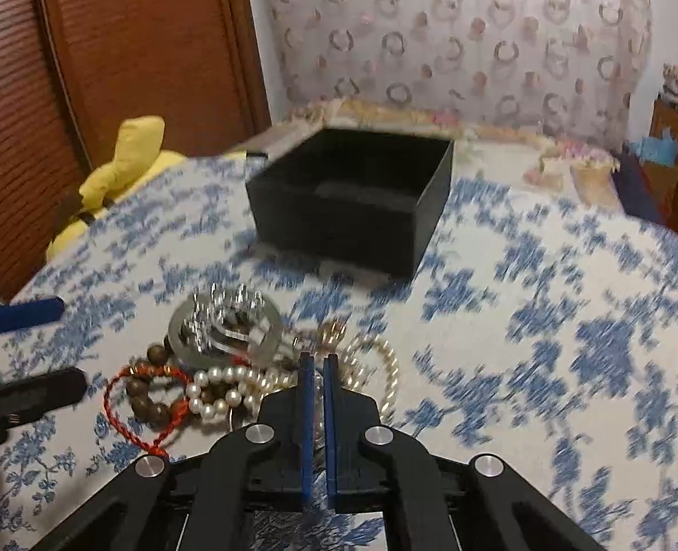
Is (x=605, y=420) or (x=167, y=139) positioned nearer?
(x=605, y=420)

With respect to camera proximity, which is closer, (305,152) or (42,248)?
(305,152)

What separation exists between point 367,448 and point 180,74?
1.21 metres

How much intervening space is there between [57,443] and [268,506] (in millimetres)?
194

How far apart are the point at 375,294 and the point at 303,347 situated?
6.2 centimetres

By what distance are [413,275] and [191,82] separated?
44.11 inches

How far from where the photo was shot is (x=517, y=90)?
1602 millimetres

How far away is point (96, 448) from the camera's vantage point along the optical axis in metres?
0.15

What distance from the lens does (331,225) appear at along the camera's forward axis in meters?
0.23

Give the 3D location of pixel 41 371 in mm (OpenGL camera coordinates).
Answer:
(-232, -76, -195)

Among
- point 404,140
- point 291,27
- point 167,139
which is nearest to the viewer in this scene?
point 404,140

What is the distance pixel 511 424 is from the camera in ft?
0.50

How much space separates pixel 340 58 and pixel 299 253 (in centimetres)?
207.2

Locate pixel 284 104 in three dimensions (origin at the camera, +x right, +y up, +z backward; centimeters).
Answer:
(-36.3, 118.5, -220.9)

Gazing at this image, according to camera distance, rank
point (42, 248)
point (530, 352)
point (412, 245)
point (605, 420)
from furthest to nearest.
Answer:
point (42, 248) → point (412, 245) → point (530, 352) → point (605, 420)

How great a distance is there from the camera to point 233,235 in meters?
0.30

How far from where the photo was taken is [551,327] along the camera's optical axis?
192mm

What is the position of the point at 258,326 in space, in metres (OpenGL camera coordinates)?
(-0.047, -0.030, -0.202)

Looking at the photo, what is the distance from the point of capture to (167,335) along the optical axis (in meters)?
0.20

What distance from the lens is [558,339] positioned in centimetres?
18.5

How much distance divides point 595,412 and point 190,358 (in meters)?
0.23

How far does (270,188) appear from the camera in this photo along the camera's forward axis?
0.24 metres

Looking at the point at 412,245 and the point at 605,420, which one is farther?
the point at 412,245
